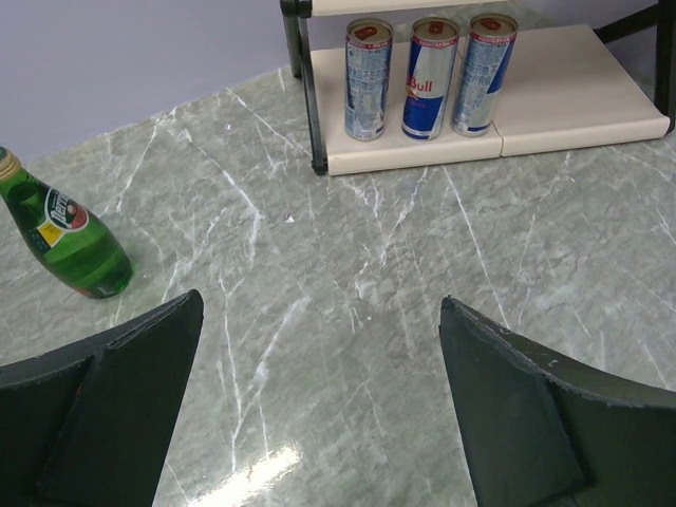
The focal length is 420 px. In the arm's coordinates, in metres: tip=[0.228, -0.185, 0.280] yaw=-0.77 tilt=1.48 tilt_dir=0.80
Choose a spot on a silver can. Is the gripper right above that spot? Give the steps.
Silver can: at (370, 36)
Where the gripper would land: (333, 443)
Offset right in the picture ≈ 0.038 m
Offset up in the picture ≈ 0.375 m
Picture right, in the arm's axes = (cos(yaw), sin(yaw)) = (cos(-0.77), sin(-0.77)) = (0.718, -0.696)
Picture up, in the arm's axes = (-sin(yaw), cos(yaw)) = (0.696, 0.718)
Move = offset right · picture right + offset up · picture up = 0.038 · (0.718, -0.696) + 0.375 · (0.696, 0.718) = (0.288, 0.243) m
Goal = tip + move = (0.228, -0.185) + (0.288, 0.243) = (0.516, 0.058) m
Length of the move = √(0.288² + 0.243²) = 0.377 m
Lined up (within 0.02 m)? 0.377 ≥ 0.02, so no
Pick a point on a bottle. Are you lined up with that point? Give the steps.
Bottle: at (67, 238)
Where the gripper would land: (333, 443)
Offset right in the picture ≈ -0.244 m
Offset up in the picture ≈ 0.152 m
Picture right, in the arm's axes = (cos(yaw), sin(yaw)) = (cos(-0.77), sin(-0.77)) = (0.718, -0.696)
Picture up, in the arm's axes = (-sin(yaw), cos(yaw)) = (0.696, 0.718)
Move = offset right · picture right + offset up · picture up = -0.244 · (0.718, -0.696) + 0.152 · (0.696, 0.718) = (-0.069, 0.279) m
Goal = tip + move = (0.228, -0.185) + (-0.069, 0.279) = (0.159, 0.094) m
Length of the move = √((-0.069)² + 0.279²) = 0.287 m
Lined up (within 0.02 m)? 0.287 ≥ 0.02, so no
